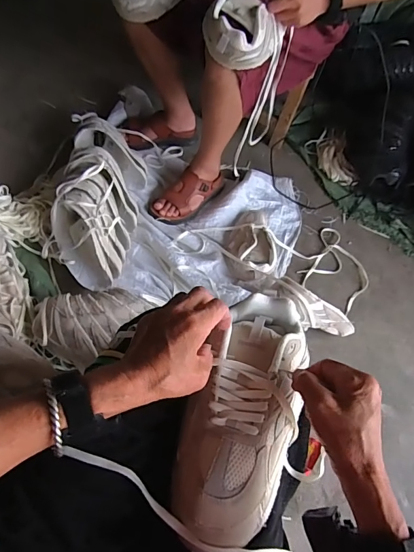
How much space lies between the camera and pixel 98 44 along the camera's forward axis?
1.747m

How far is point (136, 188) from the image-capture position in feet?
4.264

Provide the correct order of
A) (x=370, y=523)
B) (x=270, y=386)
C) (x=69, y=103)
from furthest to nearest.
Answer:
(x=69, y=103) > (x=270, y=386) > (x=370, y=523)

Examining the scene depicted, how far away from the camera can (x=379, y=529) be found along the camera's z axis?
0.300 m

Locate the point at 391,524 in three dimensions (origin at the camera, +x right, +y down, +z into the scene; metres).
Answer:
(0.142, 0.193, 0.298)

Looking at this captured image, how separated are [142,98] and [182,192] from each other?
1.696 feet

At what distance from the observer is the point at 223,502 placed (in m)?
0.351

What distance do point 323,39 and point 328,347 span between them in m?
0.824

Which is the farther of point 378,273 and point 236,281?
point 378,273

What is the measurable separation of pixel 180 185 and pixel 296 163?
1.678ft

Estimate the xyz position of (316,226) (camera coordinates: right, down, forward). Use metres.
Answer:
(0.369, -0.166, 1.358)

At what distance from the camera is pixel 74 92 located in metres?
1.653

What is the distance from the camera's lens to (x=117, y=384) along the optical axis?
0.975 ft

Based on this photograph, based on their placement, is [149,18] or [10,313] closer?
[10,313]

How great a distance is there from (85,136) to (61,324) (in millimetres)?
702

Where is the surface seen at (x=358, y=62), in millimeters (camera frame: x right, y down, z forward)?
(544, -769, 1495)

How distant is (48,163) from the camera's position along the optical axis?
140.9cm

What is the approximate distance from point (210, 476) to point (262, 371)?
0.116 m

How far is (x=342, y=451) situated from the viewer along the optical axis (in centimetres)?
32.7

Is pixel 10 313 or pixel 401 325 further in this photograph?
pixel 401 325

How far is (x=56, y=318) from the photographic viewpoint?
0.853m

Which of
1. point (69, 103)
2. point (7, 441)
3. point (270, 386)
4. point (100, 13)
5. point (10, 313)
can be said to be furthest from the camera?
point (100, 13)

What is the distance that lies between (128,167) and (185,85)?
0.311 m
